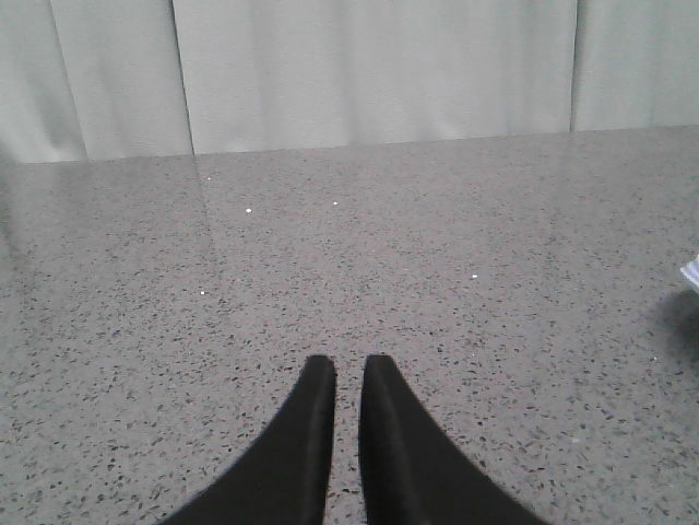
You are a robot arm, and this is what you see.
nearer the camera? the spot at (19, 135) or the spot at (614, 249)
Answer in JSON.
Answer: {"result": "spot at (614, 249)"}
Of the spot at (658, 423) and the spot at (458, 260), which lies nearer to the camera? Answer in JSON.
Answer: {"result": "spot at (658, 423)"}
Guess how far the spot at (646, 336) is from the lens. Answer in inches. Answer in JSON.
Answer: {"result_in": 10.3}
Estimate how far from the lens the spot at (425, 321) is. Answer in inches. Answer in JSON.
Answer: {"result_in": 11.1}
Give me the depth of the spot at (284, 365). Answer in inches. Answer in JSON.
Answer: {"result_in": 10.0}
If I drew a straight line from the spot at (425, 321) to the spot at (646, 336), how long would it be? Answer in inches. Answer in JSON.
Answer: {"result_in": 4.2}
